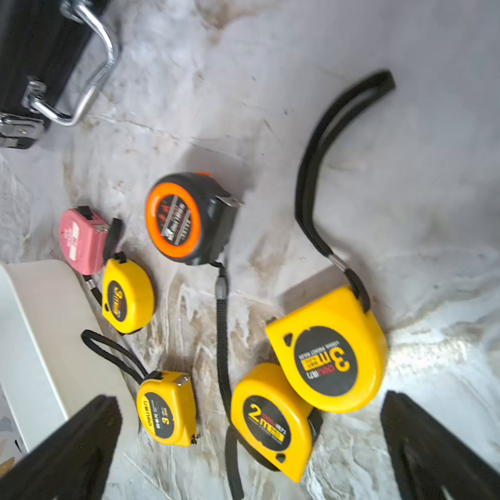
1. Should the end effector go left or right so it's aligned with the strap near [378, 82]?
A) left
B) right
B)
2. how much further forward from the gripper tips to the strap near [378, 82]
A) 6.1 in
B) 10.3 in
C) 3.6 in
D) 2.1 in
C)
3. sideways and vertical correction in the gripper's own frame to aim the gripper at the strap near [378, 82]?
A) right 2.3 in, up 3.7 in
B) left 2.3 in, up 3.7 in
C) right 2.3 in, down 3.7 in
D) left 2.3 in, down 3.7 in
A)
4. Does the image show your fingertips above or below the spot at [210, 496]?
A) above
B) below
A)
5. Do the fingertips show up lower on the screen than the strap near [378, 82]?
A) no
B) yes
B)
